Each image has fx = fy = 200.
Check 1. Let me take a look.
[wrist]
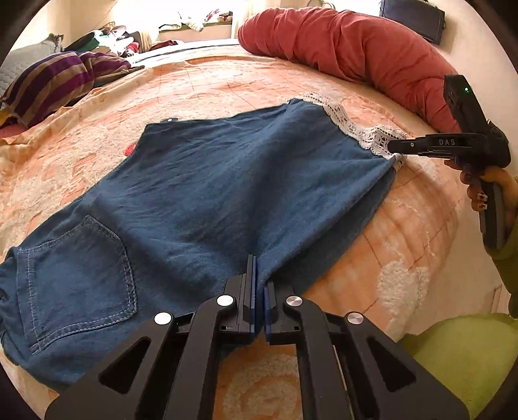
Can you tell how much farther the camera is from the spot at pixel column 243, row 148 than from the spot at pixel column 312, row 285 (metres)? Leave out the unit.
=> 0.078
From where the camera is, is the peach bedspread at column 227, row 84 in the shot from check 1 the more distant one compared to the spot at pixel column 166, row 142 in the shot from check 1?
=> Yep.
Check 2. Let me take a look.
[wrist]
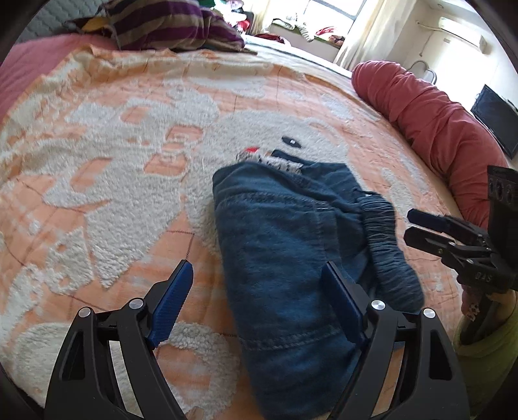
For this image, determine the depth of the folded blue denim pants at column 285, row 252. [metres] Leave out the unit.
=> 0.121
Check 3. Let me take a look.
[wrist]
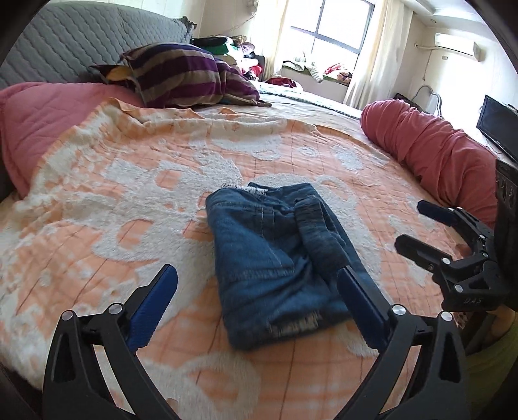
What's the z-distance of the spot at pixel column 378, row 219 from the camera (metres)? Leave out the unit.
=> 0.359
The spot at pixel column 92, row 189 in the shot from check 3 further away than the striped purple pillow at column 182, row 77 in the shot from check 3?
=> Nope.
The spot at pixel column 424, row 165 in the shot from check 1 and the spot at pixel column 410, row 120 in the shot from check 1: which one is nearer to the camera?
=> spot at pixel column 424, row 165 in the shot from check 1
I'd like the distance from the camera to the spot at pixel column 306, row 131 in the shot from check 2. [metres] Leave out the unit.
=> 0.321
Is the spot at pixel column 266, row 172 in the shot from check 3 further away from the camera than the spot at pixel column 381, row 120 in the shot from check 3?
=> Nope.
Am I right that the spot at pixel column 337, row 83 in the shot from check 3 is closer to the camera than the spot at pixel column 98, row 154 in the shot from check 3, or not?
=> Nope.
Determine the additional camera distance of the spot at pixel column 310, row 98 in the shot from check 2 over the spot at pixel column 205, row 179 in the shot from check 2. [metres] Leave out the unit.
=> 0.247
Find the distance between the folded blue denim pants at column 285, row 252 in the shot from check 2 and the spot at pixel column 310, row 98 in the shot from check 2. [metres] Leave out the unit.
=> 0.477
